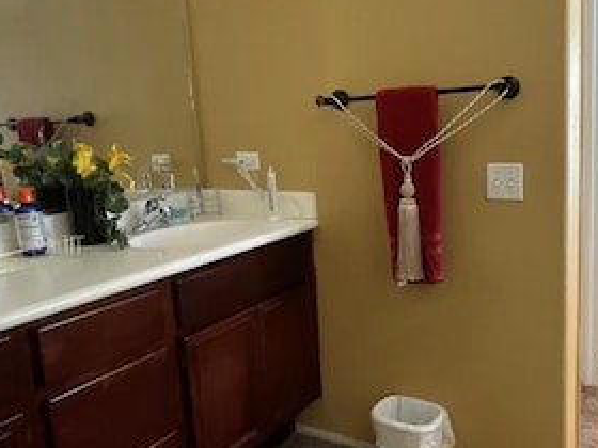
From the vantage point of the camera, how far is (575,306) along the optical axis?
1814 millimetres

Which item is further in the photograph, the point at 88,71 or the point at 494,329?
the point at 88,71

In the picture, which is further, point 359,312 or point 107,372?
point 359,312

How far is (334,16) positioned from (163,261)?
100 cm

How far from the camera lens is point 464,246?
5.90 ft

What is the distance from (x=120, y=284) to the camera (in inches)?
61.1

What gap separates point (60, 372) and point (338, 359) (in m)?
1.07

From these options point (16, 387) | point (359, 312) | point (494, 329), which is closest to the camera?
point (16, 387)

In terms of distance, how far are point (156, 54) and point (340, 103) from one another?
83 centimetres

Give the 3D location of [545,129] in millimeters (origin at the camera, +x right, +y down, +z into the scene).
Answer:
(750, -288, 1571)

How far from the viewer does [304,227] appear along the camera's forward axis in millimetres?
2117

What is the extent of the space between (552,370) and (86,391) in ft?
4.40

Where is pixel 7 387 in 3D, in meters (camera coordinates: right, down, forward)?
(-0.61, 0.36, 1.38)

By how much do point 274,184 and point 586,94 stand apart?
133cm

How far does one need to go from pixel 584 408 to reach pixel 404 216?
1328 mm

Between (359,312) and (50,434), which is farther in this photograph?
(359,312)

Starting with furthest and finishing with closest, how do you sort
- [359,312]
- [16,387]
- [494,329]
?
[359,312] → [494,329] → [16,387]

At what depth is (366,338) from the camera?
6.99 feet

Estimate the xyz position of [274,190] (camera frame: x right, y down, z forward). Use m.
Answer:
(-0.07, -0.13, 2.25)

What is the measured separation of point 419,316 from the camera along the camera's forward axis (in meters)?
1.97

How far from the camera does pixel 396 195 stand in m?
1.82

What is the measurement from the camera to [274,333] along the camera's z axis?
208cm

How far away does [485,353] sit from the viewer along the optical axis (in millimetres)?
1832
